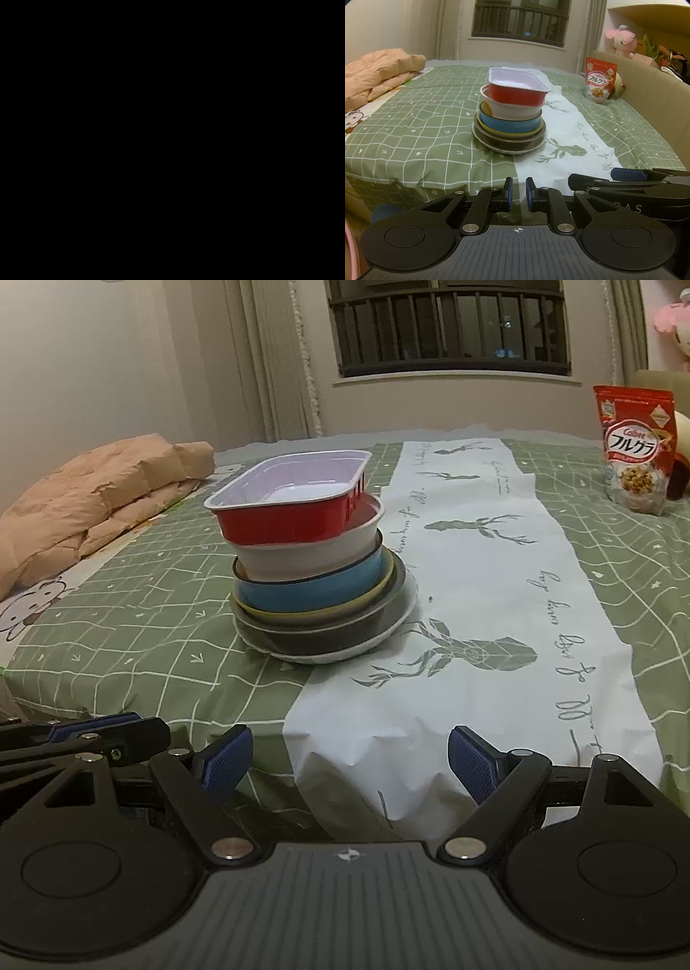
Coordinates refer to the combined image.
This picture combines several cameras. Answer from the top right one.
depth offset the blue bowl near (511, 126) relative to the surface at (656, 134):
-289 millimeters
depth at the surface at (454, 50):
1935 millimeters
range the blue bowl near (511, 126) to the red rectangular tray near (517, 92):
73 millimeters
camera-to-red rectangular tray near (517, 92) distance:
283 millimeters
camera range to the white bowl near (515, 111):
308 millimeters
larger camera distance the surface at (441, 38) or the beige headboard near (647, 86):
The surface at (441, 38)
